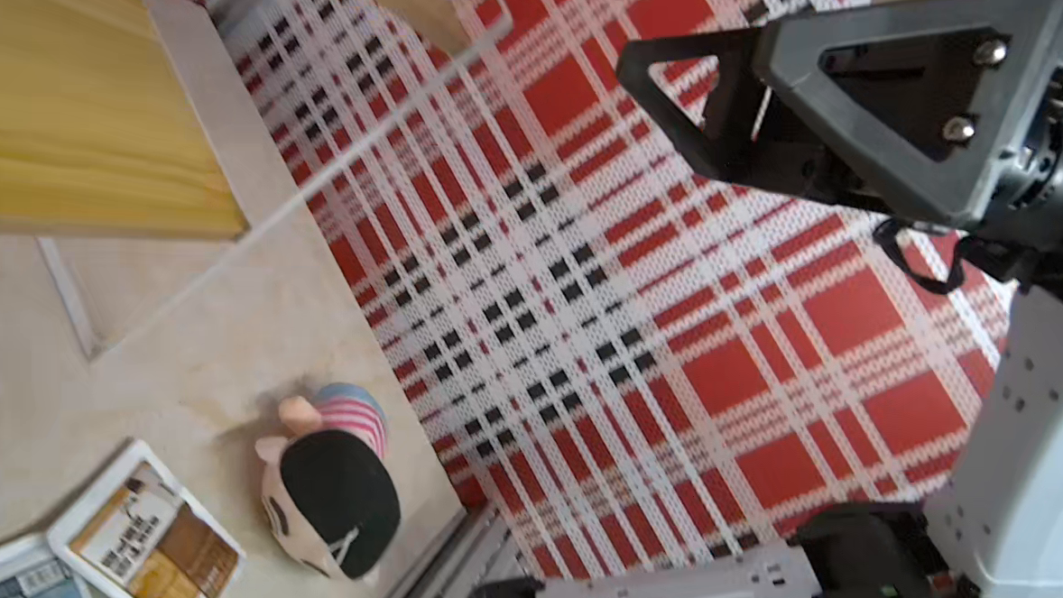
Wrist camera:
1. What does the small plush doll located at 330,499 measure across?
It's about 9.6 cm across.
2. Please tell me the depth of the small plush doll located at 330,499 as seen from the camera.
Its depth is about 45.5 cm.
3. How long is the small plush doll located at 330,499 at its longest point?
That's around 14.7 cm.
